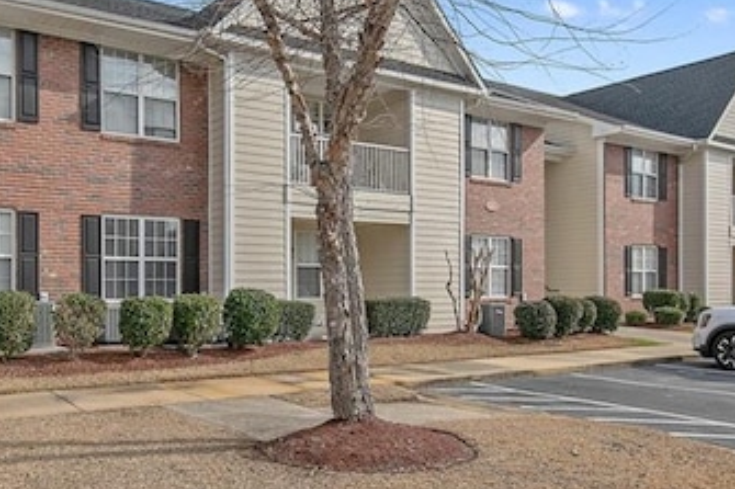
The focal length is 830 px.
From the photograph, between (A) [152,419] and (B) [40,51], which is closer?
(A) [152,419]

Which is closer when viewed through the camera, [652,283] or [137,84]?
[137,84]

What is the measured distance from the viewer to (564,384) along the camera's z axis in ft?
44.4

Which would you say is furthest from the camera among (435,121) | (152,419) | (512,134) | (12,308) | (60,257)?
(512,134)

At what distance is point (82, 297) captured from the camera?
12.3 m

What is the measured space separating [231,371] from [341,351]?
5.63m

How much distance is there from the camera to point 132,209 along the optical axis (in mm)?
14956

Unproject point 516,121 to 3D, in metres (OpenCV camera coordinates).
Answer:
(4.10, -3.46, 23.51)

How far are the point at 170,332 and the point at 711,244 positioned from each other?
70.4ft

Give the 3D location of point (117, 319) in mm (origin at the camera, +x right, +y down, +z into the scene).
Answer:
(-4452, 1325, 14554)

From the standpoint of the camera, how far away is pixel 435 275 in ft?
65.4

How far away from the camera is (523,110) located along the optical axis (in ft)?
75.2

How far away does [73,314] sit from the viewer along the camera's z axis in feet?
39.6

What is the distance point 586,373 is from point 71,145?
32.1 ft

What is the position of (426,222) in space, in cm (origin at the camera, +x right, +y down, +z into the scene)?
(134, -54, 1965)

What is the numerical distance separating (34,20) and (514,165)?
46.5 ft

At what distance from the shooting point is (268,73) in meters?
16.2

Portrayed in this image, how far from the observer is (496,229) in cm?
2282

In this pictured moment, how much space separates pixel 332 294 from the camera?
722cm

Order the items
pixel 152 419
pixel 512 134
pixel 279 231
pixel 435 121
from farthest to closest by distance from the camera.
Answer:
pixel 512 134
pixel 435 121
pixel 279 231
pixel 152 419

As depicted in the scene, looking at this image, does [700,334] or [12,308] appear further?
[700,334]

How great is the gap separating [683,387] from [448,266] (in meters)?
7.38

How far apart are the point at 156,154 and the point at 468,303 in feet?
29.2
